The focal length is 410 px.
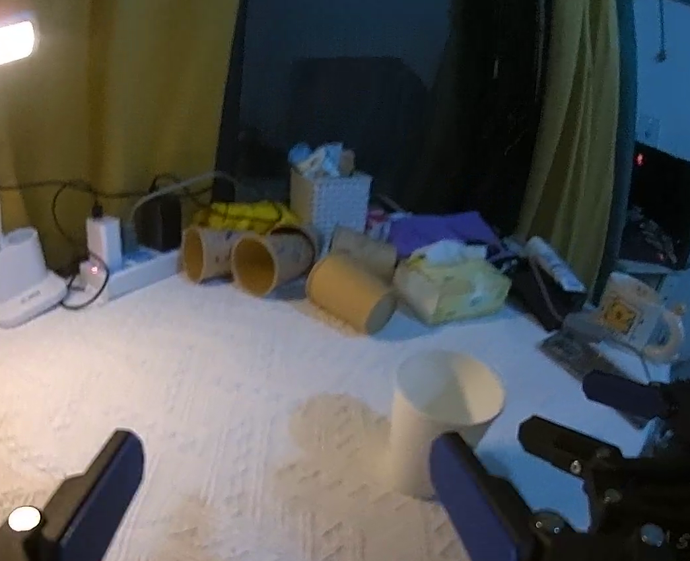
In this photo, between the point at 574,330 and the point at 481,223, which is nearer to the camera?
the point at 574,330

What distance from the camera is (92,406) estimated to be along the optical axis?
0.859 ft

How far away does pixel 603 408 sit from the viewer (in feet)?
1.160

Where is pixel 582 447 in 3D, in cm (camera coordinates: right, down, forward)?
(10.7, 6.7, 14.3)

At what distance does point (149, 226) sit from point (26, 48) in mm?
294

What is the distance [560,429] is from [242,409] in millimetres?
231

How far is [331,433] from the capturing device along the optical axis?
29.0 cm

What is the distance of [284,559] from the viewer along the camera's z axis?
188 millimetres

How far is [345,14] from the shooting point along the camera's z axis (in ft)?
2.323

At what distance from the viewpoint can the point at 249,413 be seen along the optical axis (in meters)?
0.294

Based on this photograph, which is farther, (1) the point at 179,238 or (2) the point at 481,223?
(2) the point at 481,223

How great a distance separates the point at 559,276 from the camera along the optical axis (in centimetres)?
54.5

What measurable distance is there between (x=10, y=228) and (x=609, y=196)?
1.349 m

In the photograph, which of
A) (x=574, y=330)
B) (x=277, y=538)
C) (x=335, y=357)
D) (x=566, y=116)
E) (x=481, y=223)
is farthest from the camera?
(x=566, y=116)

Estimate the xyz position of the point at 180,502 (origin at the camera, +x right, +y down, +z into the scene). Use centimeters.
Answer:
(-9.9, 13.7, 20.8)

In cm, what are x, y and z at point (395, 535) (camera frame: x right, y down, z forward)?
(3.7, 15.5, 21.4)

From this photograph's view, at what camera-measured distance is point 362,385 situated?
349 mm

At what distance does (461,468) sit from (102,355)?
34.3 centimetres

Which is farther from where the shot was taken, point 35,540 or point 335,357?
point 335,357

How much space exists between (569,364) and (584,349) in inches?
1.86

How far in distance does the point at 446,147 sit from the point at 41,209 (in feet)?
3.619

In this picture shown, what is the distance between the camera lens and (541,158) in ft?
3.331

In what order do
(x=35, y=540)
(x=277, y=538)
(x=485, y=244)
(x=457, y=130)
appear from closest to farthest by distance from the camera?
(x=35, y=540) → (x=277, y=538) → (x=485, y=244) → (x=457, y=130)
